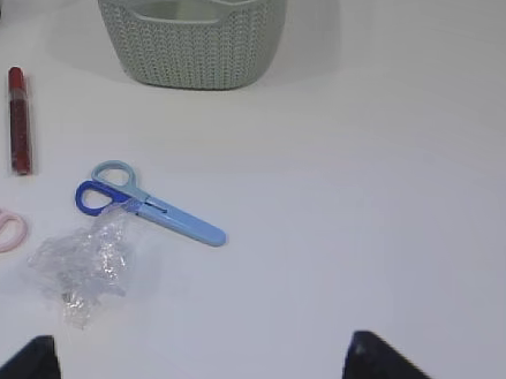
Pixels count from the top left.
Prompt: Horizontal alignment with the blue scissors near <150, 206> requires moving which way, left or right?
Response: left

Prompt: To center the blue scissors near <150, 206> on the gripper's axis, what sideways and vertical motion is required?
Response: left by 1.2 in, down by 3.3 in

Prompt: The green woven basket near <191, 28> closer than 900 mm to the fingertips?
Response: yep

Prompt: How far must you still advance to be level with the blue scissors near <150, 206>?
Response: 11.5 in

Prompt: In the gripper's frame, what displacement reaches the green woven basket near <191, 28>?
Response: right by 0.1 in, up by 1.3 in, forward by 14.5 in

